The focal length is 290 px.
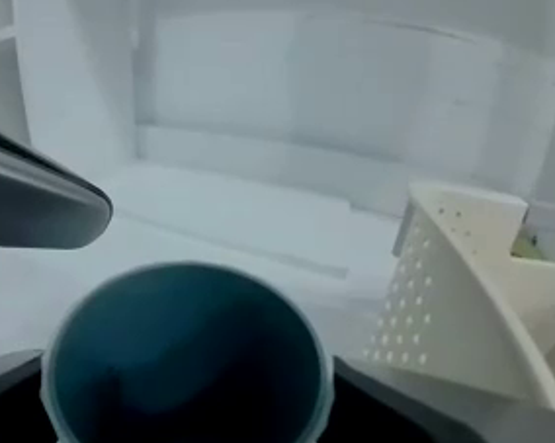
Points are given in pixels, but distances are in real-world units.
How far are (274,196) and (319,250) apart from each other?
142 millimetres

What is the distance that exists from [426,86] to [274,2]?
0.255 metres

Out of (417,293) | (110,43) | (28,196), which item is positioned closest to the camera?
(28,196)

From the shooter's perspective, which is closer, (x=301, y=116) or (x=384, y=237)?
(x=384, y=237)

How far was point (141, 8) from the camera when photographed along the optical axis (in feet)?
1.380

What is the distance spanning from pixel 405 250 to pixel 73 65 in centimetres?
45.0

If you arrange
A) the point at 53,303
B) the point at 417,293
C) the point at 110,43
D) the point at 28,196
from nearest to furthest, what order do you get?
the point at 28,196 → the point at 417,293 → the point at 53,303 → the point at 110,43

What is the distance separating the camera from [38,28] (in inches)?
9.63

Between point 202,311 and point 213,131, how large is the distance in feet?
1.486

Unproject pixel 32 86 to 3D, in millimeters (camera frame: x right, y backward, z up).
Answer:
(-298, -265, 175)

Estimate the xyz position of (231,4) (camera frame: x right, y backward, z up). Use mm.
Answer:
(-54, -403, 344)

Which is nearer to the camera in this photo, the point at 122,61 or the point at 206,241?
the point at 206,241

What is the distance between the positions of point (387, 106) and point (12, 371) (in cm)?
49.4

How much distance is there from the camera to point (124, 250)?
0.940 ft

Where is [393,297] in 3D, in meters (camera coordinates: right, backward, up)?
(0.061, -0.154, -0.039)

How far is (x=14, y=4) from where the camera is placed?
0.673 feet

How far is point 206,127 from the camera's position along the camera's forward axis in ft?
1.648

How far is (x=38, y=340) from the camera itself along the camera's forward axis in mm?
170

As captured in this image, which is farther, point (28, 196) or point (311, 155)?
point (311, 155)

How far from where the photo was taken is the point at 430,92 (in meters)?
0.412

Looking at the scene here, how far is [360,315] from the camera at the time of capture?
272 mm

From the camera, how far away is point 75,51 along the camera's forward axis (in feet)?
1.033

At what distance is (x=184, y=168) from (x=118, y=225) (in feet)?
0.689
